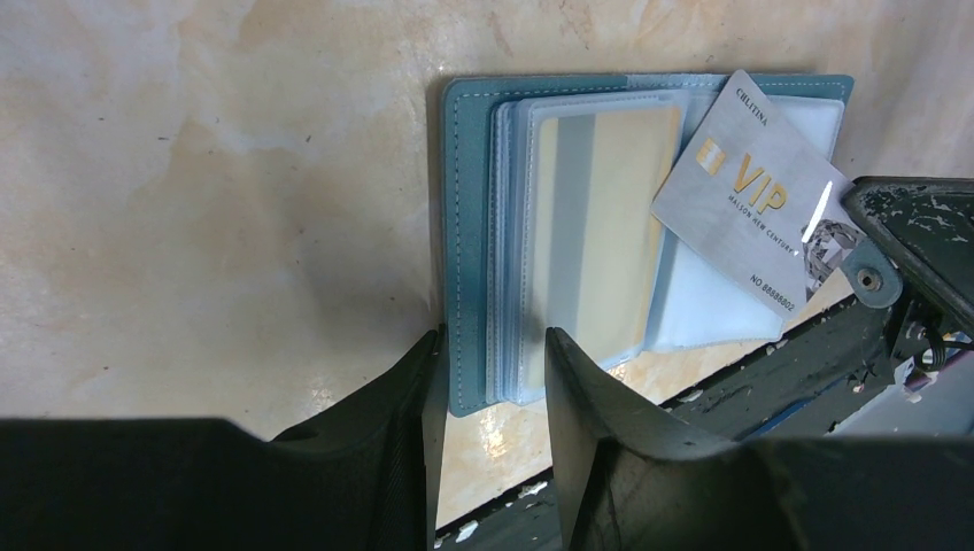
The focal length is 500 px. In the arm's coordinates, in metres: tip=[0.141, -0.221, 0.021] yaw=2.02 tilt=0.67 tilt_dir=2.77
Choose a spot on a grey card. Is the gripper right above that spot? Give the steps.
Grey card: at (752, 189)
Going straight down, the gripper lands at: (495, 339)
Error right in the picture: about 0.096 m
Error up in the picture: about 0.036 m
Picture right, in the arm's axes = (cos(yaw), sin(yaw)) = (cos(2.02), sin(2.02)) = (-0.434, 0.901)
Picture up, in the arm's axes = (-sin(yaw), cos(yaw)) = (-0.901, -0.434)
Move = error right * picture right + error up * picture up = 0.096 * (-0.434, 0.901) + 0.036 * (-0.901, -0.434) = (-0.074, 0.071) m
New position = tip + move = (0.141, -0.221) + (-0.074, 0.071) = (0.067, -0.150) m
Distance to move = sqrt((-0.074)^2 + 0.071^2) = 0.103 m
Lined up (within 0.02 m)? 0.103 >= 0.02, so no
